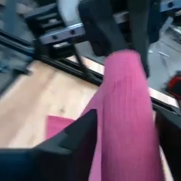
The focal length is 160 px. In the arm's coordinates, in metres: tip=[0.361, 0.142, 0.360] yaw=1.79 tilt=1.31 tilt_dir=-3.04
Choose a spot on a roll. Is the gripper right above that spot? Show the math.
Roll: at (125, 90)
Going straight down, the gripper lands at: (128, 117)
Gap right in the picture ≈ -0.012 m
Gap up in the picture ≈ -0.002 m
Picture right, in the arm's axes = (cos(yaw), sin(yaw)) = (cos(1.79), sin(1.79)) = (-0.217, 0.976)
Picture up, in the arm's axes = (-sin(yaw), cos(yaw)) = (-0.976, -0.217)
Move = gap right * picture right + gap up * picture up = -0.012 * (-0.217, 0.976) + (-0.002) * (-0.976, -0.217) = (0.005, -0.011) m
New position = tip + move = (0.361, 0.142) + (0.005, -0.011) = (0.366, 0.131) m
Distance to move = sqrt(0.005^2 + (-0.011)^2) = 0.012 m
Lined up (within 0.02 m)? 0.012 < 0.02, so yes
